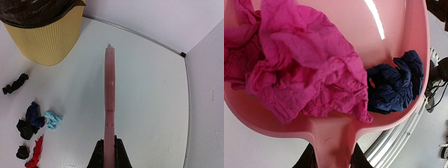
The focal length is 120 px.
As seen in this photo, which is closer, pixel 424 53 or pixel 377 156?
pixel 424 53

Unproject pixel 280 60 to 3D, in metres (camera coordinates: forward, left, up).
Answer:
(0.054, 0.025, 0.011)

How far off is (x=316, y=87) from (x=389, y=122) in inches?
2.10

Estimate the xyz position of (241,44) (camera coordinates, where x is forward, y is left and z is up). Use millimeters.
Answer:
(60, 60, 25)

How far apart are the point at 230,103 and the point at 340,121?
7.1 cm

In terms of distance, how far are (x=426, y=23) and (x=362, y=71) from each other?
0.399ft

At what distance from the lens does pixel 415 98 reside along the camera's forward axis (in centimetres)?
7.1

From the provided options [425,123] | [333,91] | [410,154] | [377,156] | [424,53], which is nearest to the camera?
[333,91]

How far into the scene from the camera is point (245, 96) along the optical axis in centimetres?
6.9

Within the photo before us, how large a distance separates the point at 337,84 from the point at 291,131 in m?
0.039

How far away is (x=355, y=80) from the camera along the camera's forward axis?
0.198 feet

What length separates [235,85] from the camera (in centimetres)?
6.0

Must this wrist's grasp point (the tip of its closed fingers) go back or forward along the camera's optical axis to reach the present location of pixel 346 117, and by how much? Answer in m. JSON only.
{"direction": "back", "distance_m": 0.019}

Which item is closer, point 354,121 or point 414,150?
point 354,121

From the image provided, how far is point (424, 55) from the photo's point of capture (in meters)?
0.103

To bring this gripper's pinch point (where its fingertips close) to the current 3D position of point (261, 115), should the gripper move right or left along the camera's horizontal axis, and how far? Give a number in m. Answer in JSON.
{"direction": "left", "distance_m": 0.047}

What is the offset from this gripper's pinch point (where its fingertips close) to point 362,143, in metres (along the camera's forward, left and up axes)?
(0.193, -0.080, -0.114)

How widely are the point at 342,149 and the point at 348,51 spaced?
6.1 centimetres

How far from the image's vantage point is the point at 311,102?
0.208 ft

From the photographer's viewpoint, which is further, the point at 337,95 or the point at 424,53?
the point at 424,53

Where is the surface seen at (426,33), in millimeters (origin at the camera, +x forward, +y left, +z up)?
(100, -109, 56)

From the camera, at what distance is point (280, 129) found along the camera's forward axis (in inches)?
2.52

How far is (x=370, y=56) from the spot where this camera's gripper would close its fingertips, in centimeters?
8.4

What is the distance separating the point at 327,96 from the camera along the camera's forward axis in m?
0.062

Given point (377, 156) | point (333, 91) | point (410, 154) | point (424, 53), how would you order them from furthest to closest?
point (410, 154) > point (377, 156) > point (424, 53) > point (333, 91)

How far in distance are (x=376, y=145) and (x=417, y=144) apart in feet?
0.623

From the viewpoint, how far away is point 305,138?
0.064m
